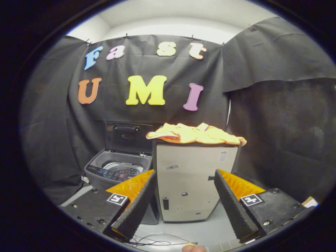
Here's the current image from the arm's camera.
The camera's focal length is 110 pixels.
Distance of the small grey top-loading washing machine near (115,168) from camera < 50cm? no
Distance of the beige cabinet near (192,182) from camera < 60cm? yes
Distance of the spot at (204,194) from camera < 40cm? no
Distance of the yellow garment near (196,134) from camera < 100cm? yes
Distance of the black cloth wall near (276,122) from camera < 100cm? yes
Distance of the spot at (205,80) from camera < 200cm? yes
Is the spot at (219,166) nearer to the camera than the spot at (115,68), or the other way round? spot at (219,166)
